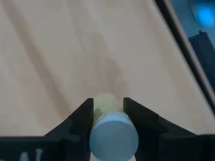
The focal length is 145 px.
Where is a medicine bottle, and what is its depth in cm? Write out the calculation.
Pixel: (110, 125)
Edge pixels: (92, 127), (135, 127)
Span in the image = 135 - 92 = 43 px
True span ≈ 2.1 cm
Depth = focal length × true span / span in the image = 145 × 2.1 / 43 = 7.1 cm
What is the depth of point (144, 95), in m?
0.23
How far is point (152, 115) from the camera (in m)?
0.07
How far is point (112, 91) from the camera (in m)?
0.23
